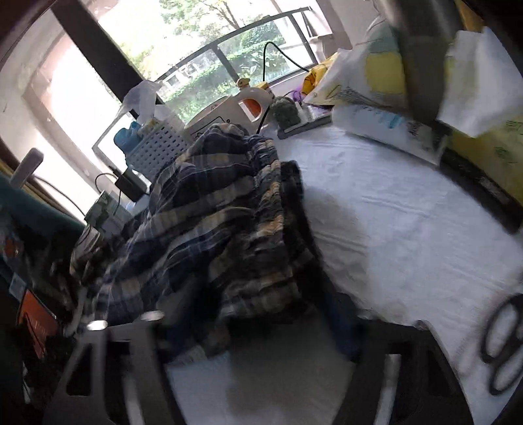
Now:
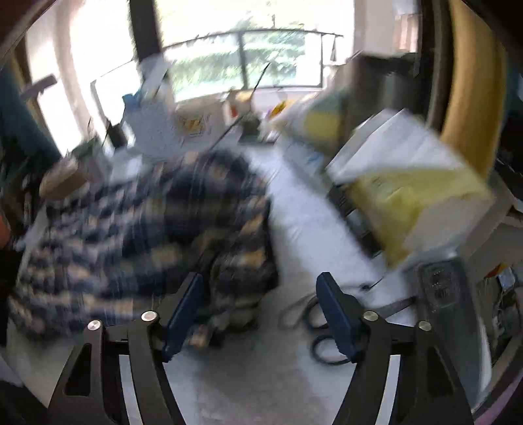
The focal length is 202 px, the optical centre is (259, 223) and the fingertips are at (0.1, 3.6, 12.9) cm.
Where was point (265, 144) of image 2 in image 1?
[316, 124]
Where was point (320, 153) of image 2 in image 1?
[396, 113]
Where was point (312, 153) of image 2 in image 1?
[388, 116]
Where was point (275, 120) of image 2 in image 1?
[316, 92]
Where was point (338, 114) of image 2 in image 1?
[399, 54]
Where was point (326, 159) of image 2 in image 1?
[408, 118]
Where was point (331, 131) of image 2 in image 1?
[398, 80]
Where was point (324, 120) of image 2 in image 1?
[387, 65]
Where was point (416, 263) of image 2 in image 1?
out of view
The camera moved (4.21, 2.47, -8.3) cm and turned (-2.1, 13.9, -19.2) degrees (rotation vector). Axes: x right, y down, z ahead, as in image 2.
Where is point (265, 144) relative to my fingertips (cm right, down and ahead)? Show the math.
Match in image 1: (316, 124)
Lens distortion: too large to triangulate
Depth by eye ≈ 32.6 cm
Right of the camera ≈ 1.1 cm
Down from the camera ≈ -13.6 cm
Offset = (right, down, depth) - fingertips = (1.1, -13.6, 32.6) - (0.1, 3.6, 12.9) = (1.0, -17.2, 19.7) cm
If I closed now, would that point be between the fingertips? no
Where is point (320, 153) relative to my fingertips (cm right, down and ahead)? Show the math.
Match in image 1: (396, 113)
Lens distortion: too large to triangulate
Depth by eye ≈ 24.7 cm
Right of the camera ≈ 8.0 cm
Down from the camera ≈ -9.3 cm
Offset = (right, down, depth) - fingertips = (8.0, -9.3, 24.7) - (0.1, 3.6, 12.9) = (7.9, -12.9, 11.8) cm
If I closed now, would that point be between the fingertips? no
